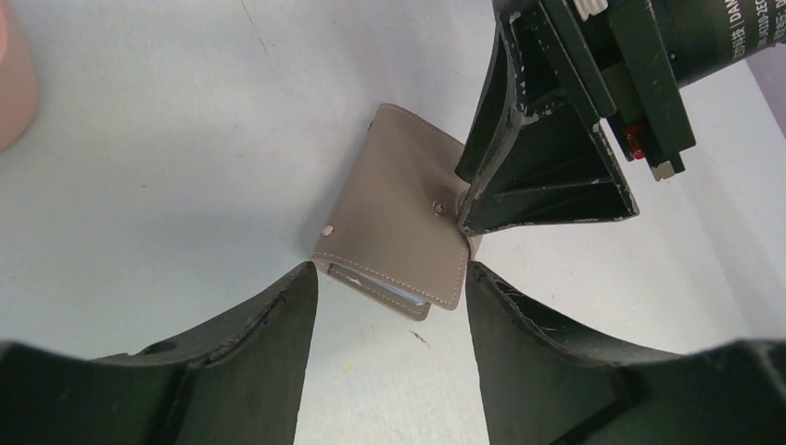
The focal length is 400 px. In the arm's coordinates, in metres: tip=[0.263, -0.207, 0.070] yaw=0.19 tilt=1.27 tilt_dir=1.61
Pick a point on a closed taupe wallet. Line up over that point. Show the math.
Closed taupe wallet: pixel (395, 218)
Spot straight below the gripper: (337, 298)
Gap right in the picture: about 0.024 m
Gap up in the picture: about 0.041 m
Picture right, in the arm's axes = (cos(yaw), sin(yaw)) = (cos(0.19), sin(0.19)) = (0.982, 0.189)
Picture up, in the arm's axes = (-sin(yaw), cos(yaw)) = (-0.189, 0.982)
Move = gap right * picture right + gap up * picture up = 0.024 * (0.982, 0.189) + 0.041 * (-0.189, 0.982) = (0.016, 0.045) m
Target = tip + move = (0.263, -0.207) + (0.016, 0.045) = (0.279, -0.162) m
Length of the move = sqrt(0.016^2 + 0.045^2) = 0.048 m
Already lined up (within 0.02 m)? 0.048 >= 0.02, so no
